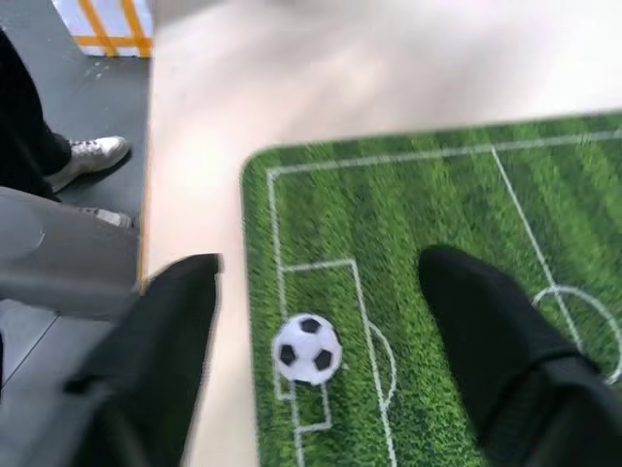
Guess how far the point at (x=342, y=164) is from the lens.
It's 17.4 cm away.
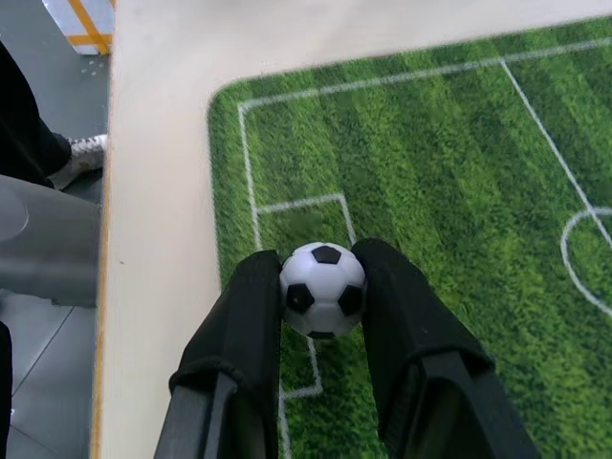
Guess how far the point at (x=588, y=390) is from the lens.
It's 9.6 cm away.
